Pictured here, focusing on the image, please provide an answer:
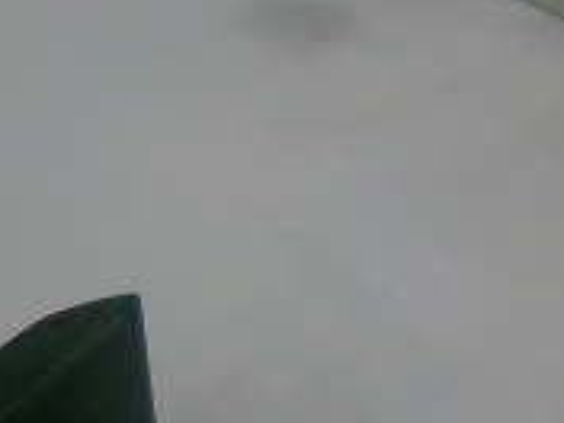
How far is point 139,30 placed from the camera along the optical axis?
346 mm

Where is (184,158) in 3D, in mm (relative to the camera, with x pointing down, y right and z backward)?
(-19, -34, -268)

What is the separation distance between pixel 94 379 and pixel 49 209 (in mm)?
172

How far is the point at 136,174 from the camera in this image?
258 millimetres

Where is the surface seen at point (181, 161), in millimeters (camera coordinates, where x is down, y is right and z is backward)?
(-17, -35, -265)

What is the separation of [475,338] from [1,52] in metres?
0.229

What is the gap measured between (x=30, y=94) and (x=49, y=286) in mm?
108

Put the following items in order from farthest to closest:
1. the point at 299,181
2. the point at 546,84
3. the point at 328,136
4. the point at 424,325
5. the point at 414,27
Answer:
the point at 414,27 > the point at 546,84 > the point at 328,136 > the point at 299,181 > the point at 424,325

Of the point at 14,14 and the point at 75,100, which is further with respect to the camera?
the point at 14,14

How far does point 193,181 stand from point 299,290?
64 millimetres

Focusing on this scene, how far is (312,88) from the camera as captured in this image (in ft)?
1.036

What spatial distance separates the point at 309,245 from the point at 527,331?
77mm

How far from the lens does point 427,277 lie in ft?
0.736

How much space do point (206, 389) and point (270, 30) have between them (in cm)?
21.9

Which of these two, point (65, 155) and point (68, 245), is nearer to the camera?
point (68, 245)

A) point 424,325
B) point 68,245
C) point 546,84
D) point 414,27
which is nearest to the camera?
point 424,325

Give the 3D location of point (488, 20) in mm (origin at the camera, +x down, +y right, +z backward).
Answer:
(-110, 119, -397)

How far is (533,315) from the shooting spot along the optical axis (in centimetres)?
21.2

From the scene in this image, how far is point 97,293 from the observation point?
0.695ft

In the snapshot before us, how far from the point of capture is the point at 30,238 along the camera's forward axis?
9.03 inches

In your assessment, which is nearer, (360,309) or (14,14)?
(360,309)

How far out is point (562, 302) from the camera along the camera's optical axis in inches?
8.56

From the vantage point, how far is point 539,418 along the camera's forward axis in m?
0.181
